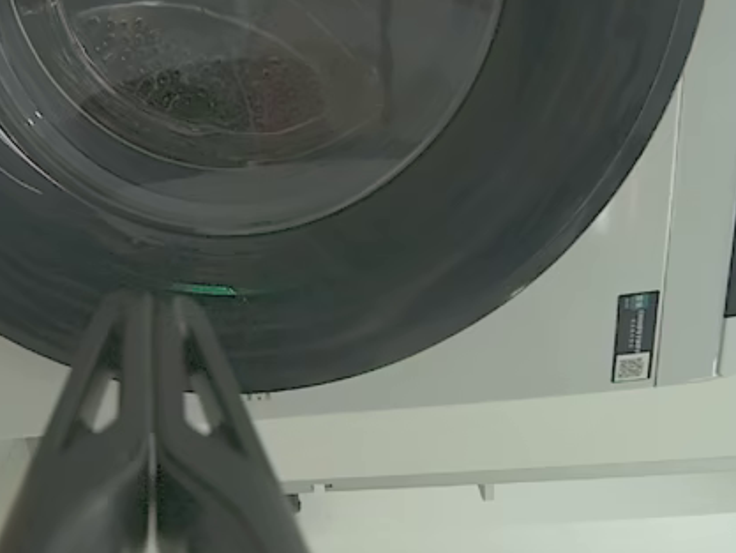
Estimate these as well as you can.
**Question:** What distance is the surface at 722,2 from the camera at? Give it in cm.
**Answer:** 47.6 centimeters.

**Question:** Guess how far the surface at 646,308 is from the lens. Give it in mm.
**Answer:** It's roughly 564 millimeters from the lens.

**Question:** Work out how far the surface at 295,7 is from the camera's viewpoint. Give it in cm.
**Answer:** It's 47.8 centimeters away.

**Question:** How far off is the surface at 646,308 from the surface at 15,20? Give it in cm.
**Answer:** 40.9 centimeters

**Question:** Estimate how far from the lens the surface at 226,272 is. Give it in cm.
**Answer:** 49.1 centimeters from the camera.

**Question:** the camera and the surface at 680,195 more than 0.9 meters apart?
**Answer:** no

